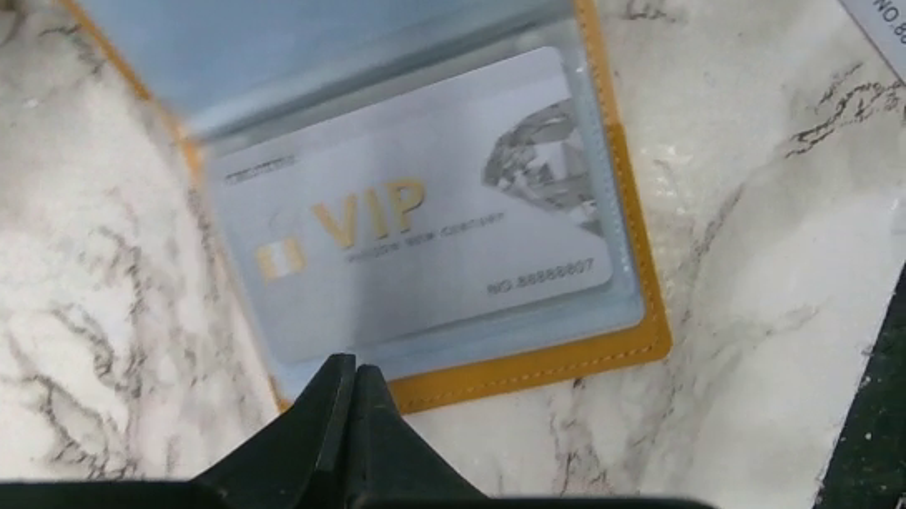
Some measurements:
Can you tell how far the silvery-white credit card at (431, 208) is from the camera? -> about 13.1 centimetres
is the silvery-white credit card at (431, 208) thinner than 7.1 centimetres across -> yep
How far away from the viewer does the card holder at (413, 172) sit? -> about 13.0 centimetres
Along its longest axis, how long is the silvery-white credit card at (431, 208)? -> about 7.9 centimetres
How far from the silvery-white credit card at (431, 208) is the card holder at (413, 172)? -> about 0.8 centimetres
